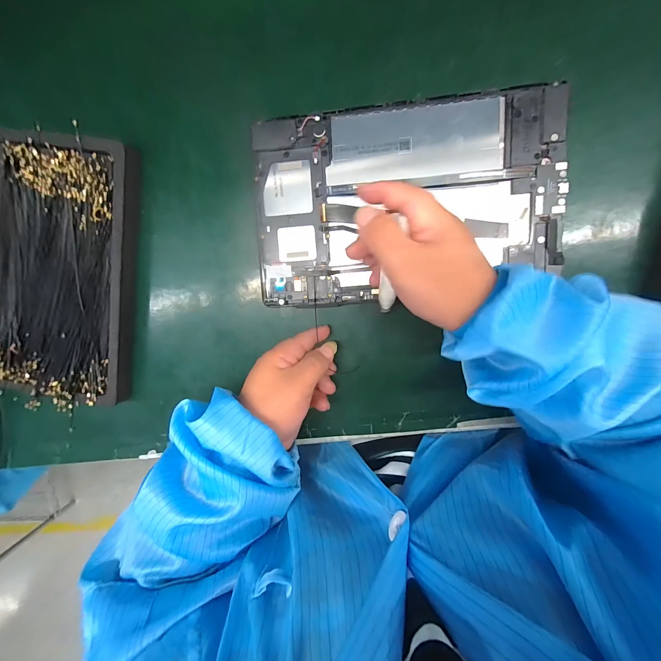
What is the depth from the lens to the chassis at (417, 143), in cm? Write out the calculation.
Edges: (257, 217), (568, 177)
True size across the view ≈ 25.2 cm
Size in the image = √((568 − 257)² + (217 − 177)²) = 314 px
Focal length ≈ 300 px
Distance = focal length × true size / size in the image = 300 × 25.2 / 314 = 24.1 cm
